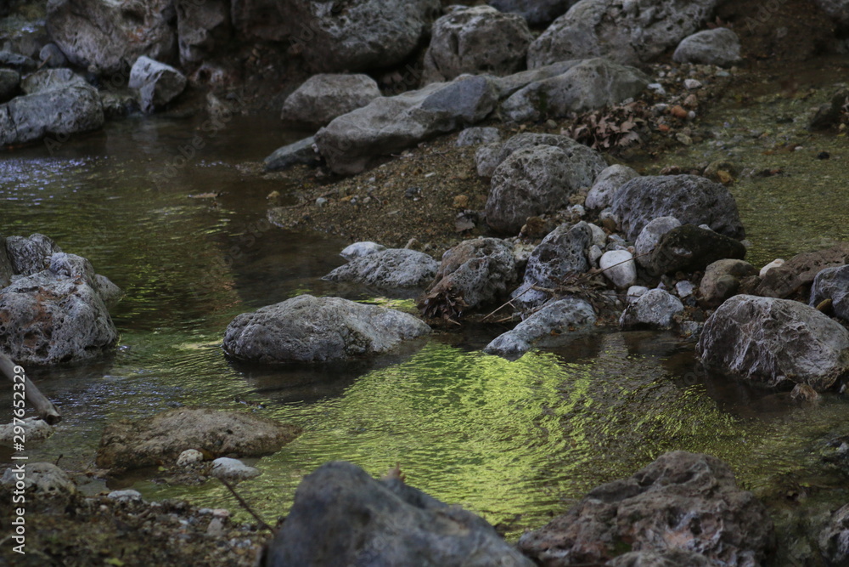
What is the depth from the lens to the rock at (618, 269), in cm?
609.0
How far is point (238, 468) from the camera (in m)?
3.789
